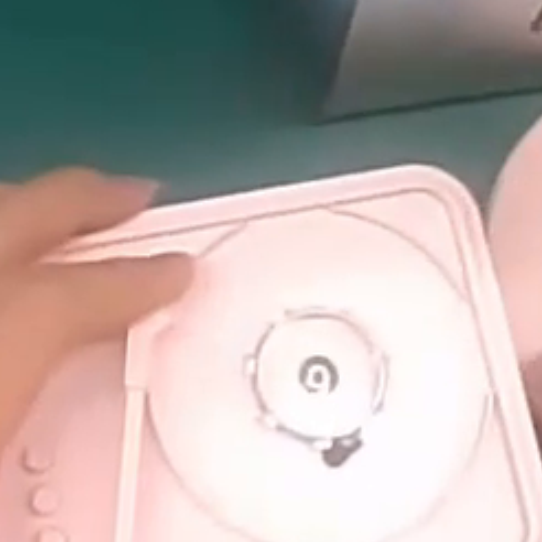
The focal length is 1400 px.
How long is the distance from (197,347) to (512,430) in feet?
0.23

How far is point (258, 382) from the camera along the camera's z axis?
312mm

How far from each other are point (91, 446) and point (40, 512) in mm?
18

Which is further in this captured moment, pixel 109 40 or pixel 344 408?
pixel 109 40

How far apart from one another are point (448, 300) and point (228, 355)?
0.05m

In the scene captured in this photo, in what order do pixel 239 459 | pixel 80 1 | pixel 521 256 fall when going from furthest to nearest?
pixel 80 1, pixel 521 256, pixel 239 459

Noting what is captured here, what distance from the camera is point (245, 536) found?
1.009 feet

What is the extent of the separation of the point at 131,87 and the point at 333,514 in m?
0.47

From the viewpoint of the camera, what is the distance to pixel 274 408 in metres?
0.31

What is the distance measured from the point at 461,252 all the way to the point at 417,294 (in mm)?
14

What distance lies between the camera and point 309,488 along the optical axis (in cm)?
31.1

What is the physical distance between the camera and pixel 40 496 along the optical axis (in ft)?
1.00

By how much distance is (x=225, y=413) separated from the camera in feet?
1.02

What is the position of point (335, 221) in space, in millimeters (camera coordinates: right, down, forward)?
(15, -11, 323)

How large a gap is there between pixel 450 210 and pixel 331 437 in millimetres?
59

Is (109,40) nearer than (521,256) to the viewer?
No

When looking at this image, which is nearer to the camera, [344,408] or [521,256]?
[344,408]

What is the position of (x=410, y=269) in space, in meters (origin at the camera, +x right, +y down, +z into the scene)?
(0.032, 0.000, 0.321)

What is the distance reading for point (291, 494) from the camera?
1.019 feet

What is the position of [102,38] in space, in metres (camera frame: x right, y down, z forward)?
(-0.090, -0.124, 0.735)

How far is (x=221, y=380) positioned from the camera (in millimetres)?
313

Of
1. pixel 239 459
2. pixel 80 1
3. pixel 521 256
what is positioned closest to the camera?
pixel 239 459

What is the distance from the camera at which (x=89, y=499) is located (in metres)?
0.30
